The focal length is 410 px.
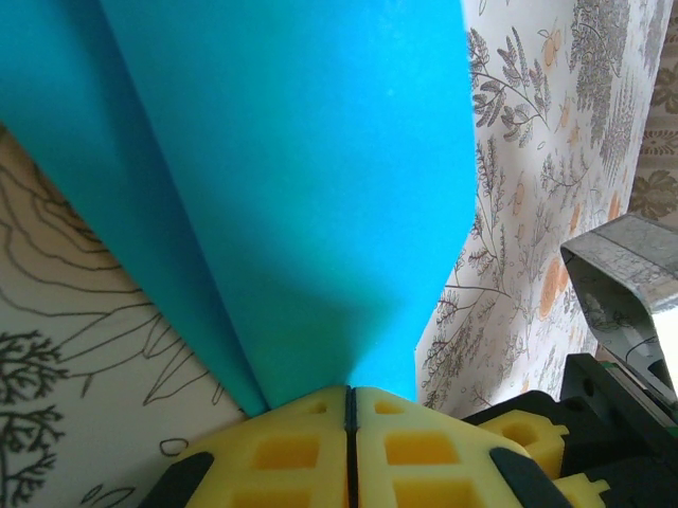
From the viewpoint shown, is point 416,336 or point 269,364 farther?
point 416,336

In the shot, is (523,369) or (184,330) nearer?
(184,330)

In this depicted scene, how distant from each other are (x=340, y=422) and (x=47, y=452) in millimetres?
43

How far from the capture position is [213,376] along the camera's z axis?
0.229 feet

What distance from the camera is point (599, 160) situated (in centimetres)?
30.5

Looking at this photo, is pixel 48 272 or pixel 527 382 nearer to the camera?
pixel 48 272

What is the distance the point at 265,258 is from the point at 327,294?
17 millimetres

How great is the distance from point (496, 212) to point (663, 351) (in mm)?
71

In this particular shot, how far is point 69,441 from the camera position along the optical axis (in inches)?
2.11

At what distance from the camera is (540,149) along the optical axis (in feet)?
0.617

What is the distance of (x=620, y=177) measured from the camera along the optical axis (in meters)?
0.408

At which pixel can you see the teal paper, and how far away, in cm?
(286,180), 6.8 cm

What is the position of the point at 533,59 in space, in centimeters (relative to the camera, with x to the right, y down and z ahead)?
(7.4, -7.6, 15.9)

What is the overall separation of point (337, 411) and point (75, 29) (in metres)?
0.069

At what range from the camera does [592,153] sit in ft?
0.929

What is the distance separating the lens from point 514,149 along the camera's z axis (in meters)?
0.161

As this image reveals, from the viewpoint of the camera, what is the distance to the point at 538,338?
259 mm

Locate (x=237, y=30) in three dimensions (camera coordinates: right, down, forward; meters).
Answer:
(-0.015, -0.031, 0.057)
